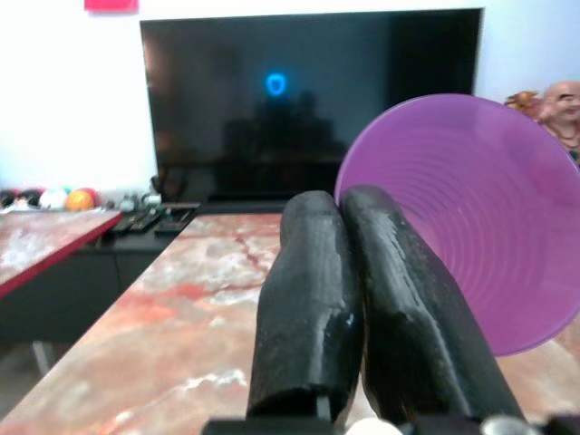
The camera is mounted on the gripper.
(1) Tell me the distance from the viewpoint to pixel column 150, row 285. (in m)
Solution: 0.53 metres
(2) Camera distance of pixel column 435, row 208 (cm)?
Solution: 15 centimetres
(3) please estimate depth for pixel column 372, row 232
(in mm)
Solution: 73 millimetres
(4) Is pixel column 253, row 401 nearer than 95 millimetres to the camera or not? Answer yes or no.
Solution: yes
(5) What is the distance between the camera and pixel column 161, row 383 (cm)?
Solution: 33 centimetres
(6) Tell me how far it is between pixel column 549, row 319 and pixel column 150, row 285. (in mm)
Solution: 509 millimetres
